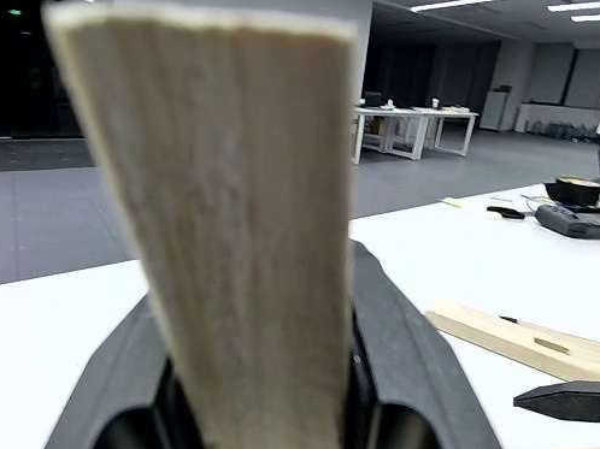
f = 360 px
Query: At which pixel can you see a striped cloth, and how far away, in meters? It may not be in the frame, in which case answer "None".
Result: None
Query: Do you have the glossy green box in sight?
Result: No.
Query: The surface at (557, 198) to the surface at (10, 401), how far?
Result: 1.007 metres.
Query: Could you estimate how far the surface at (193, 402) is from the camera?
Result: 0.058 metres.
